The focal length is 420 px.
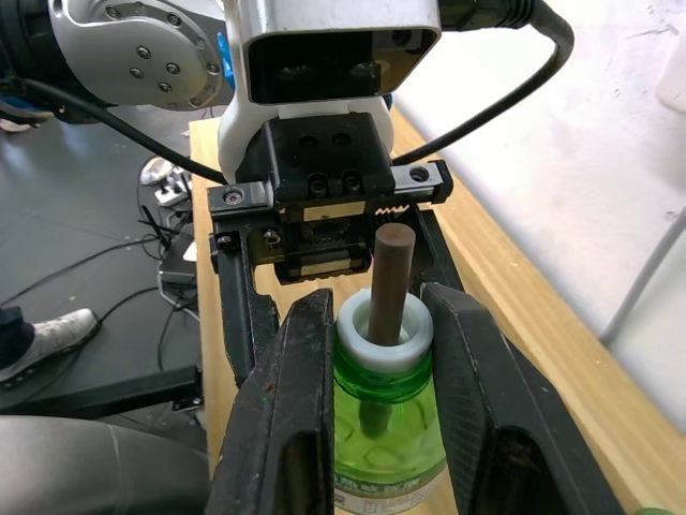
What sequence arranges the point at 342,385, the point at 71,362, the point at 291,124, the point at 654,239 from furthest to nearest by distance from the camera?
the point at 71,362 > the point at 654,239 > the point at 291,124 > the point at 342,385

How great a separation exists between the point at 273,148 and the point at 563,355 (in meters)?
0.282

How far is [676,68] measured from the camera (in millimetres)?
249

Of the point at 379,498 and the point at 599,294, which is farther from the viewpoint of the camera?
the point at 599,294

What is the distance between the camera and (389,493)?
0.102 meters

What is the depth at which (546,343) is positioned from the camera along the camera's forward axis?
319 mm

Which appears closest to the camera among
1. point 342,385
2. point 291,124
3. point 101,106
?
point 342,385

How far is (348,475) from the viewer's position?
99 millimetres

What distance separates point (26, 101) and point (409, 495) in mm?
242

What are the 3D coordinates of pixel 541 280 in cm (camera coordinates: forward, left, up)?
(36.3, -17.3, -2.0)

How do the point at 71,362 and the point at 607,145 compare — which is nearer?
the point at 607,145

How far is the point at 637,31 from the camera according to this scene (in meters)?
0.268

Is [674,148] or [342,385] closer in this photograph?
[342,385]

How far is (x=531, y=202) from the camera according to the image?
42.1cm

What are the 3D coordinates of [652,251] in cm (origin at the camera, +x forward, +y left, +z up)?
(29.9, -22.3, 0.4)

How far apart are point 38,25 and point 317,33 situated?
17.3 cm

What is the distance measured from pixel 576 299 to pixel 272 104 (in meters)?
0.366

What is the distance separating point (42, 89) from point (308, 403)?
0.215m

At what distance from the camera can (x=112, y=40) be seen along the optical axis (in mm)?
185

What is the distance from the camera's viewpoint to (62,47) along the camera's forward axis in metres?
0.188

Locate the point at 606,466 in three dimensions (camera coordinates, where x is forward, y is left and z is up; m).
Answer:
(0.256, -0.163, -0.129)

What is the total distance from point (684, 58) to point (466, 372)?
28.6 centimetres

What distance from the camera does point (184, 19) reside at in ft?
0.598
